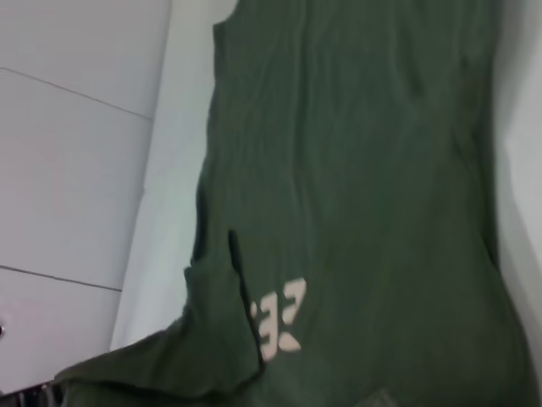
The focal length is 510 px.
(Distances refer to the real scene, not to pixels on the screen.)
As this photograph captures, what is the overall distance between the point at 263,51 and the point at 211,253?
254 millimetres

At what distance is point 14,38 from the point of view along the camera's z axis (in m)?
1.060

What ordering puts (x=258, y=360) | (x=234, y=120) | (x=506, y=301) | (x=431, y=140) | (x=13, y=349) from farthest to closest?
(x=13, y=349) → (x=234, y=120) → (x=258, y=360) → (x=431, y=140) → (x=506, y=301)

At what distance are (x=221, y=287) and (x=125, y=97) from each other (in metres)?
0.764

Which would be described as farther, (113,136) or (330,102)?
(113,136)

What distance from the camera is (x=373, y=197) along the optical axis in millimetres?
349

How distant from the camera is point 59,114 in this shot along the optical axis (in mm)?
1067

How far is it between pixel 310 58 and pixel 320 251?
8.34 inches

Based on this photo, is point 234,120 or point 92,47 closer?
point 234,120

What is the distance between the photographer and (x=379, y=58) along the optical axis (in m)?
0.390

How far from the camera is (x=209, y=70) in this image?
0.838 m

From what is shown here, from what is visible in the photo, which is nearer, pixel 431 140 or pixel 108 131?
pixel 431 140

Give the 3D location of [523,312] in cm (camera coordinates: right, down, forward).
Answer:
(11.8, 5.1, 24.8)

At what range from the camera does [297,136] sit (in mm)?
474

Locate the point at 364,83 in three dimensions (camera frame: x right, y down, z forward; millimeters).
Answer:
(69, -96, 401)

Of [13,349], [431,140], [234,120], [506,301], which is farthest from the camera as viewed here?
[13,349]

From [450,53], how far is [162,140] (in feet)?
2.601

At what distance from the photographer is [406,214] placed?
12.52 inches

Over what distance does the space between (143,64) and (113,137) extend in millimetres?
211

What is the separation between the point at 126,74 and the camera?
3.876ft

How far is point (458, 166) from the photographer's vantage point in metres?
0.300

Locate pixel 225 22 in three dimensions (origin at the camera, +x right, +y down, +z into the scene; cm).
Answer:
(-7.9, -28.8, 80.9)

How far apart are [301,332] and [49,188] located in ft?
2.571
